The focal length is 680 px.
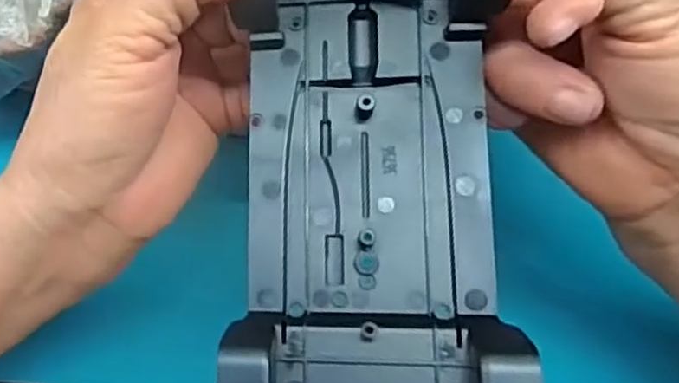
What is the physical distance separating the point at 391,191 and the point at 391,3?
0.059 m

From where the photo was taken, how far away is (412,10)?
0.729 feet

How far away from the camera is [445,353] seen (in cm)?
19.4

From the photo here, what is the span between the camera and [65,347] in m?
0.278

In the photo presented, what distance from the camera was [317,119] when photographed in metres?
0.213

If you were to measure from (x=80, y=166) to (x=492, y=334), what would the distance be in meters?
0.125

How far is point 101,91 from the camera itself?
18.9 centimetres

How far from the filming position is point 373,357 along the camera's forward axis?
0.195 metres

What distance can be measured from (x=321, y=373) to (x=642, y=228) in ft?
0.389

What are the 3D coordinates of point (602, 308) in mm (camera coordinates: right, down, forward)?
(106, 50, 321)

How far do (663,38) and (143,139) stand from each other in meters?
0.144

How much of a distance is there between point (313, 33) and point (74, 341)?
0.168 metres

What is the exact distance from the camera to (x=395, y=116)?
21.4cm

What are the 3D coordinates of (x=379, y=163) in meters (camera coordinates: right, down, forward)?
(0.010, -0.008, 0.210)

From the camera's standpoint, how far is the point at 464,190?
209 mm

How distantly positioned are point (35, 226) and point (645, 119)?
0.183 meters

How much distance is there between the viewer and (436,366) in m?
0.193

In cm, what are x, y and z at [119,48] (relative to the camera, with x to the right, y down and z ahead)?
(-6.3, -4.1, 18.7)
